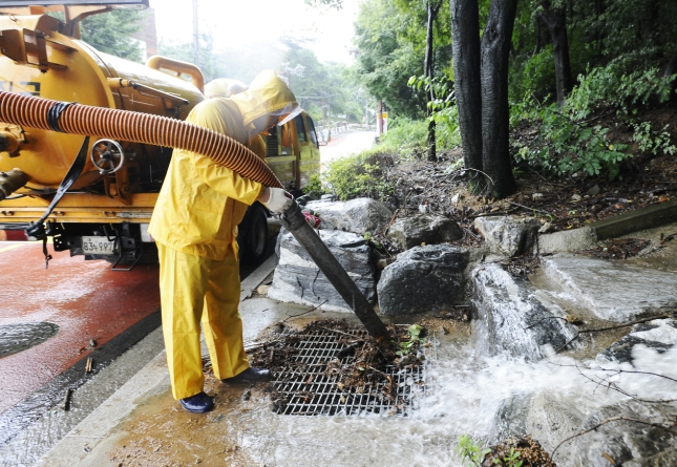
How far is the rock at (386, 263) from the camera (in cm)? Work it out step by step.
Edge pixels: (378, 269), (394, 258)
Actual size ~ 20.1 cm
Size in the image = sqrt((394 - 378)**2 + (269 - 258)**2) = 19 px
Focal length ~ 410 px
Distance from the camera = focal length * actual size / size in the image = 410 * 20.1 / 19 = 433.7 cm
